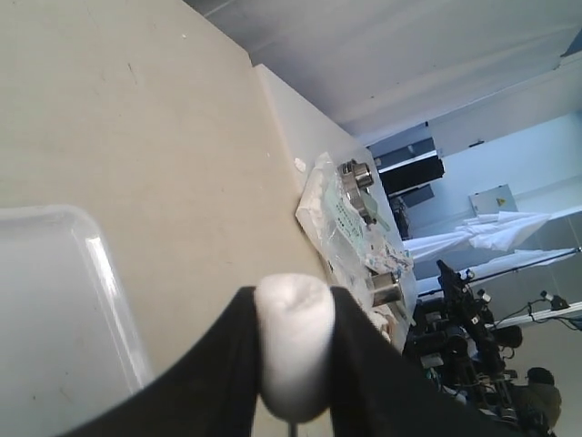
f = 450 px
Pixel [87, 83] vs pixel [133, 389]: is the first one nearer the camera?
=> No
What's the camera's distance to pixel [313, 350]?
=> Roughly 0.3ft
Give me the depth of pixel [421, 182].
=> Roughly 17.8ft
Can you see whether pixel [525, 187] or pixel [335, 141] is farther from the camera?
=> Pixel [525, 187]
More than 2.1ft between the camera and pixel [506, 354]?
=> Yes
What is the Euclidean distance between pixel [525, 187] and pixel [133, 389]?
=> Roughly 19.6ft
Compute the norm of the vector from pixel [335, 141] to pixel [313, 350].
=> Roughly 4.5ft
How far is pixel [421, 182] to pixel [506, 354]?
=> Roughly 13.6ft
